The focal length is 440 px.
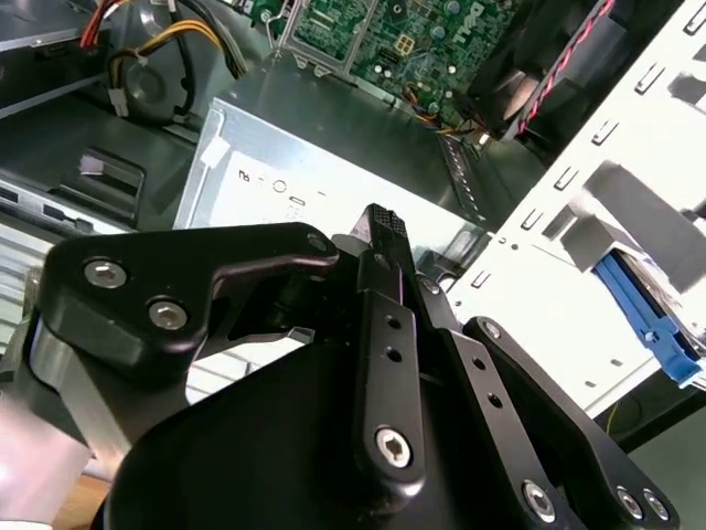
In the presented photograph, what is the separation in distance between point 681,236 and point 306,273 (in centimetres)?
26.6

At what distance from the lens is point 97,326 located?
0.218 ft

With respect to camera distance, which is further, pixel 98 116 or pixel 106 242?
pixel 98 116

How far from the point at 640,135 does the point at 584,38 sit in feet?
0.75

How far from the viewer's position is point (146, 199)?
0.862 ft

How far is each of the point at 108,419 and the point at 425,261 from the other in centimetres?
17.6

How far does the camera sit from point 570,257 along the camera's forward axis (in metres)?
0.38

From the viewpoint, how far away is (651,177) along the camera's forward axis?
352 millimetres

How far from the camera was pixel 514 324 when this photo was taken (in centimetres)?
45.3

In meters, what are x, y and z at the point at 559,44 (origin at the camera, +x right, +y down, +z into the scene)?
(0.091, -0.096, 0.189)

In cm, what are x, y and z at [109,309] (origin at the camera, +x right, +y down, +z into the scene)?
(-3.7, 0.7, 6.7)

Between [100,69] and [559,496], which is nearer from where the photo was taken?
[559,496]

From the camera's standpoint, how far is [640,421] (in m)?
1.75

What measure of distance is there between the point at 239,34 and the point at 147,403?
0.994 ft

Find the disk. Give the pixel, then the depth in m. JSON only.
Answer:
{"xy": [653, 322], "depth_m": 0.290}

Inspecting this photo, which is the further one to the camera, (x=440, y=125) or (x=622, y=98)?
(x=440, y=125)

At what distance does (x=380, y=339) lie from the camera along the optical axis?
0.284 feet

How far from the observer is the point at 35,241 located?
0.21 m
